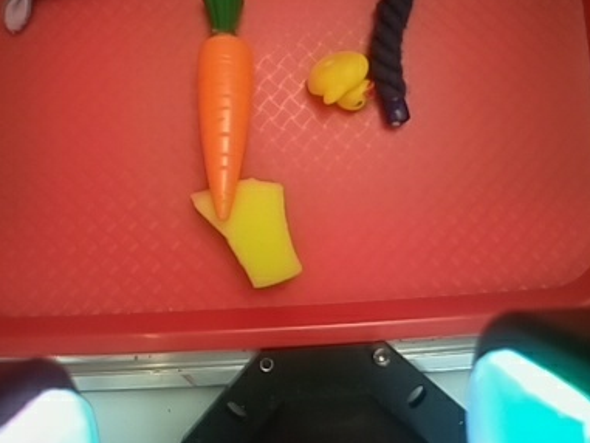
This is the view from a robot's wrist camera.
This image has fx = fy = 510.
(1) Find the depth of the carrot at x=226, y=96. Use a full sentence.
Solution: In camera coordinates, the carrot at x=226, y=96 has a depth of 0.245 m.
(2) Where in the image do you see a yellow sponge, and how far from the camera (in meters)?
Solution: x=253, y=230, 0.246 m
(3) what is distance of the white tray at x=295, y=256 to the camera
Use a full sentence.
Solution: I can't find the white tray in this picture.
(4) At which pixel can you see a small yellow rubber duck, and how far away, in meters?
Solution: x=344, y=79, 0.251 m
